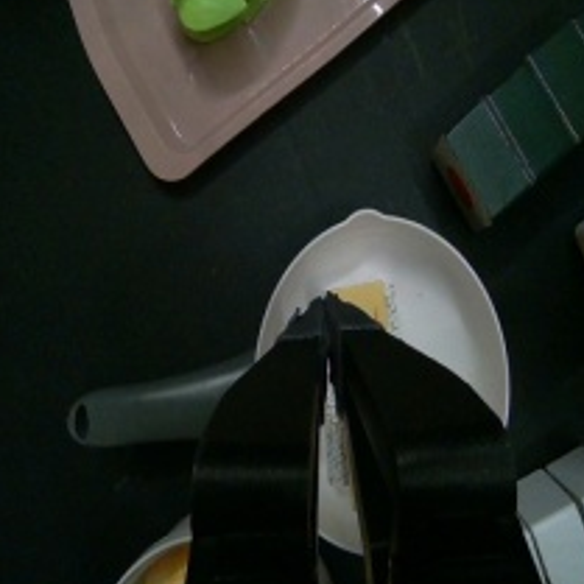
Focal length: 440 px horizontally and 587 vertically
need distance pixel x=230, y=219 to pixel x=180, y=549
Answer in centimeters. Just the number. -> 12.6
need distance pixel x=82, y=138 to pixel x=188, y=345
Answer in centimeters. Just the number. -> 11.2
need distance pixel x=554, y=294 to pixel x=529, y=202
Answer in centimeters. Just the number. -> 3.7
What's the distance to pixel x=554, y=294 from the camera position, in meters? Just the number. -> 0.216
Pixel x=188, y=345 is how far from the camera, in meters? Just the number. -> 0.244
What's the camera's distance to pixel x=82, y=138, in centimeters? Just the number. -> 25.7
